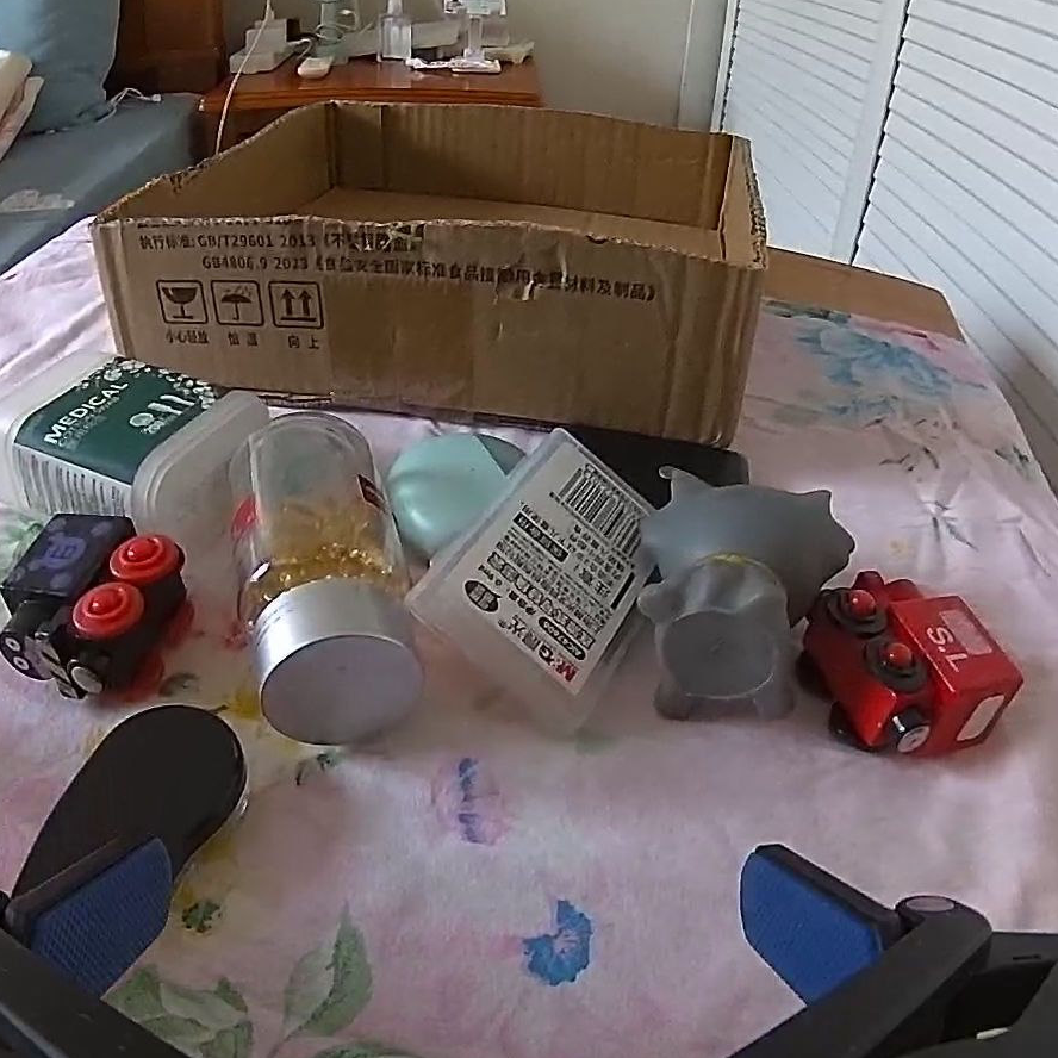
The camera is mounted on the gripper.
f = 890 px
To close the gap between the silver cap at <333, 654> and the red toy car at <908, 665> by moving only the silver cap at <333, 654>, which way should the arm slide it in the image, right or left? right
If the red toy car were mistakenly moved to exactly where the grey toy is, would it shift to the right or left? left
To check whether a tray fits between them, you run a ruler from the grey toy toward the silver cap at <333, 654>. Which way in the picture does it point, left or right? left
